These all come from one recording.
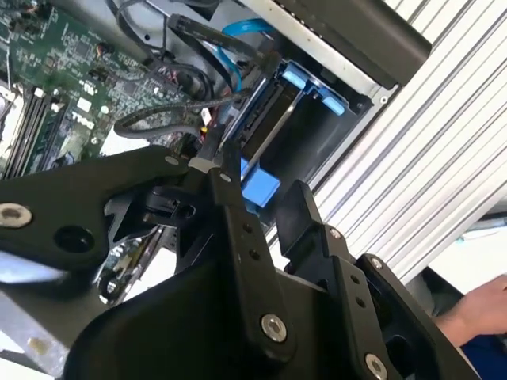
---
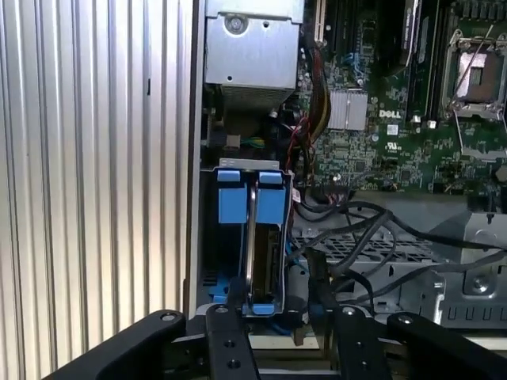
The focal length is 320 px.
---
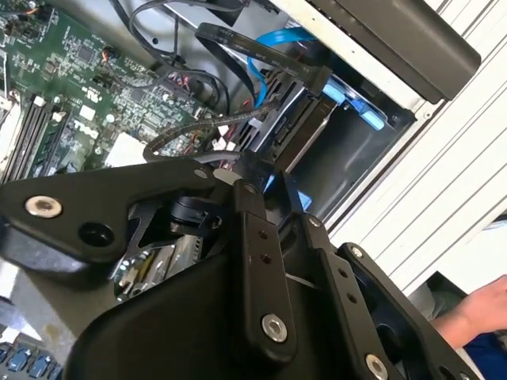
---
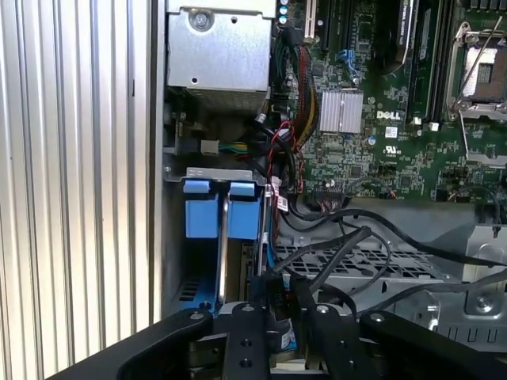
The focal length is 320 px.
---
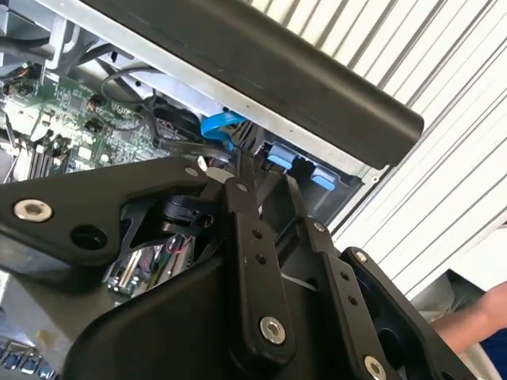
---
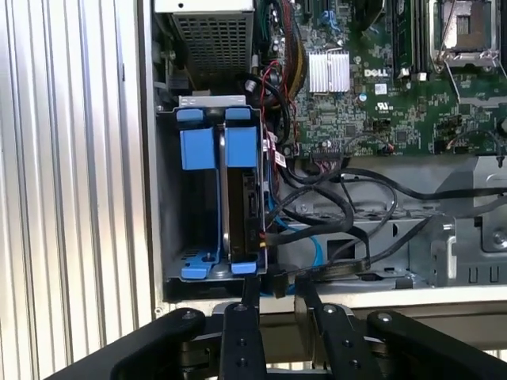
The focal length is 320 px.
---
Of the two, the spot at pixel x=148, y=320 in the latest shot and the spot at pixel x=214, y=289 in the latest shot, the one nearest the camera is the spot at pixel x=214, y=289 in the latest shot.
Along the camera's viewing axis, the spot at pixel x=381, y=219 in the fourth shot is 37 centimeters out.
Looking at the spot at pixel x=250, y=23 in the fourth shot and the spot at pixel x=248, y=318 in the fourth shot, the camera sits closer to the spot at pixel x=248, y=318 in the fourth shot.
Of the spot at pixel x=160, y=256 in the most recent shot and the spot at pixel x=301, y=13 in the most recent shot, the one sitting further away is the spot at pixel x=301, y=13 in the most recent shot.
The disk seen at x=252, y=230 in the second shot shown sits 24 centimeters from the camera.
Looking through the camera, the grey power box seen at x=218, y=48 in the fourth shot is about 19 centimeters away.
